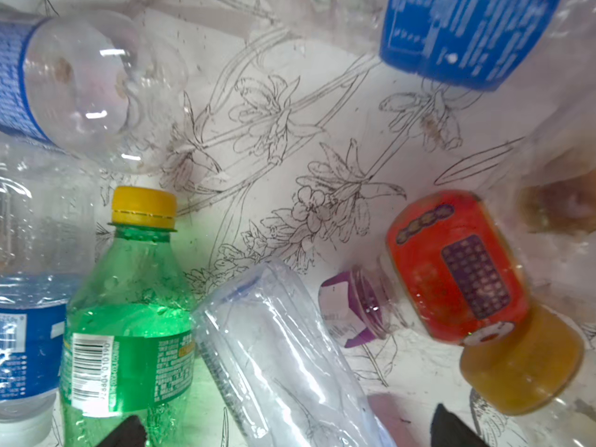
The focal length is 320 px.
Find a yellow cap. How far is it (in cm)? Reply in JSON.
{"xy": [141, 206], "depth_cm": 15.1}
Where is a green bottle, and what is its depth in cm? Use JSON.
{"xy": [129, 341], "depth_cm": 14.0}
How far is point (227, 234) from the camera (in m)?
0.181
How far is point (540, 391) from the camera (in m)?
0.109
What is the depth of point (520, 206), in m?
0.142
